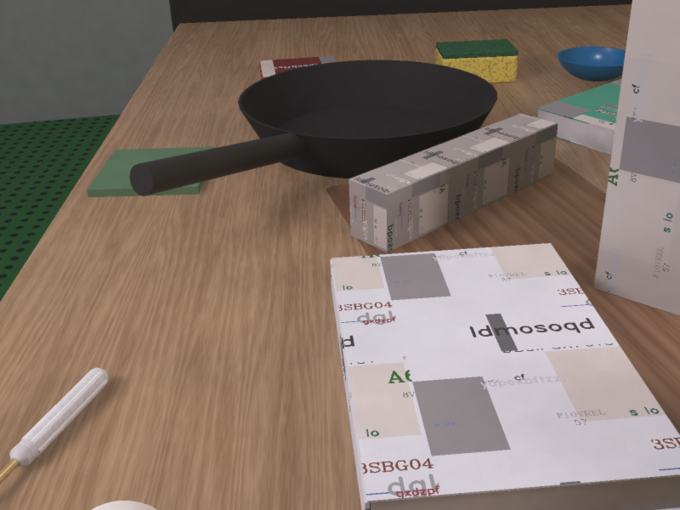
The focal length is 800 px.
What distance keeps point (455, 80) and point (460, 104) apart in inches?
1.18

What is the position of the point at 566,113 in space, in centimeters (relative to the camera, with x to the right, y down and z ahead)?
(21.1, -13.2, 74.8)

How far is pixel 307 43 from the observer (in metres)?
1.11

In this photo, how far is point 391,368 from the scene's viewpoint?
0.41 m

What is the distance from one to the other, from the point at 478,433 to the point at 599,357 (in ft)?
0.29

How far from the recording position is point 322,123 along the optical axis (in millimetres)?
805

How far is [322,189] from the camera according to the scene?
67.2 centimetres

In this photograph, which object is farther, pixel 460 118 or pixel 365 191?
pixel 460 118

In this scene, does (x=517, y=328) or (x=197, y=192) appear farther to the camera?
(x=197, y=192)

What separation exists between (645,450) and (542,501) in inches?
2.05

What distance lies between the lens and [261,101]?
0.79 m

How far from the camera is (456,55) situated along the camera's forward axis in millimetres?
899

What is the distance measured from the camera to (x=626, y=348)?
45.9 cm

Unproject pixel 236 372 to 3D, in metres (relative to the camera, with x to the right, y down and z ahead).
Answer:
(-0.058, 0.066, 0.451)

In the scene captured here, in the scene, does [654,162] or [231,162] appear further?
[231,162]

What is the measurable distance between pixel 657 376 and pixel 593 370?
54mm

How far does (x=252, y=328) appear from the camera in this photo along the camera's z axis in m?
0.49
